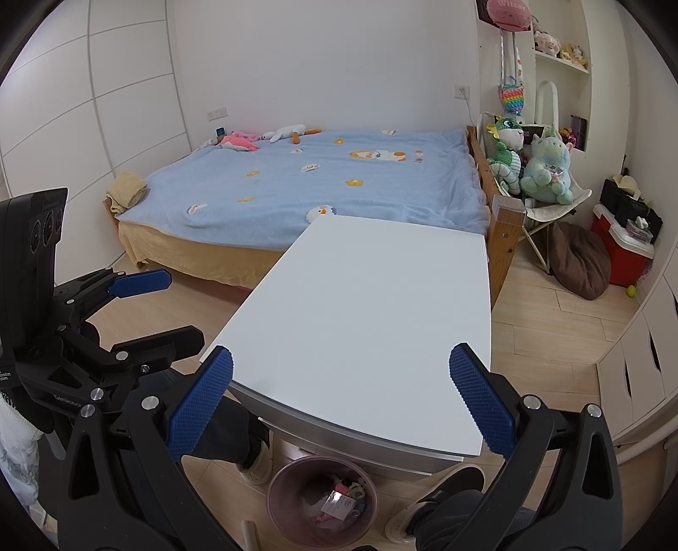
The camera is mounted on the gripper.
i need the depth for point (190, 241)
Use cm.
It's about 85.4 cm away.
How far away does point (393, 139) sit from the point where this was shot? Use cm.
Roughly 128.6 cm.
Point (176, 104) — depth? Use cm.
I'd say 166.4 cm.
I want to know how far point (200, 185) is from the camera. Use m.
Approximately 1.083 m.
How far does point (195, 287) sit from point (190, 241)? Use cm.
Approximately 41.8 cm.
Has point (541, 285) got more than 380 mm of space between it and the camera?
Yes
